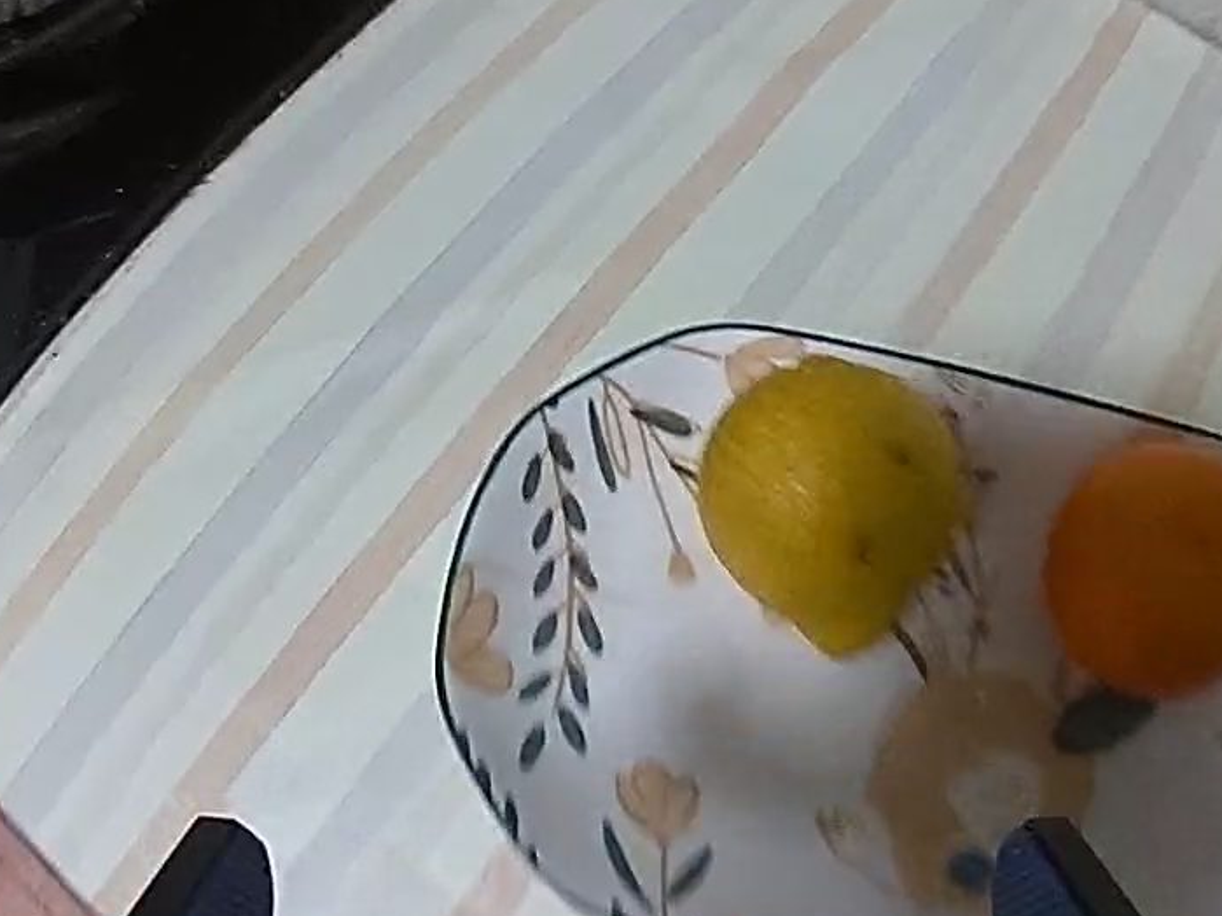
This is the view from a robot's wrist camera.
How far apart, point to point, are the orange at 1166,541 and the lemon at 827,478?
Around 3.3 in.

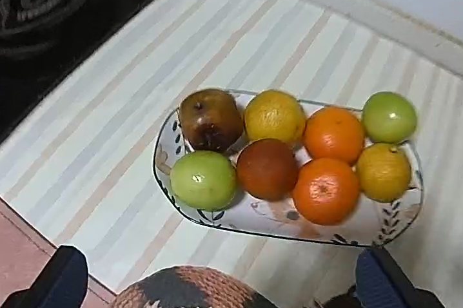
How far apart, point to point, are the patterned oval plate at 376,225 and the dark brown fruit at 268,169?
Around 5.1 in.

